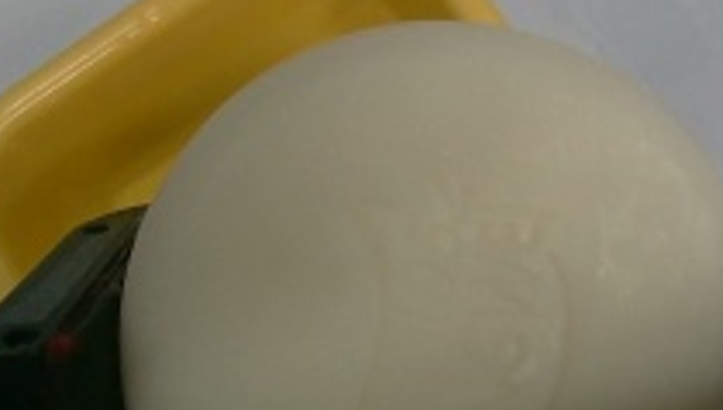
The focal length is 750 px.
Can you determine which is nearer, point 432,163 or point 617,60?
point 432,163

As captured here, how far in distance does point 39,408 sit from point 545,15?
0.124m

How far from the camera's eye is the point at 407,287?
0.070 metres

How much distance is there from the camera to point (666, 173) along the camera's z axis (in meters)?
0.075

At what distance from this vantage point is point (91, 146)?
0.434ft

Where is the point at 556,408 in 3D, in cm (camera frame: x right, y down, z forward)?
(1.8, 1.9, 7.0)

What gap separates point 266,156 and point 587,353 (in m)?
0.036

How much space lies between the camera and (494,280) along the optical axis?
7.0 cm

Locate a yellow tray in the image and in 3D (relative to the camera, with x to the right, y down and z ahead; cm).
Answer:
[118, 80], at (-3.9, -2.0, 12.1)

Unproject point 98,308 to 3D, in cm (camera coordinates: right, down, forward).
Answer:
(-2.7, 1.1, 7.7)

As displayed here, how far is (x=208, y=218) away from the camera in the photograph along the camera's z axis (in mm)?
75

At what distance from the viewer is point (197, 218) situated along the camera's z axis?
7.6cm

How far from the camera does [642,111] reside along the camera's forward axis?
7.7cm

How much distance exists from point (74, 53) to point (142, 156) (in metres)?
0.035

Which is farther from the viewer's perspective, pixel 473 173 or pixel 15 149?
pixel 15 149

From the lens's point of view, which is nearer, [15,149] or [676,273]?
[676,273]

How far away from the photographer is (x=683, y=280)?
0.073 meters
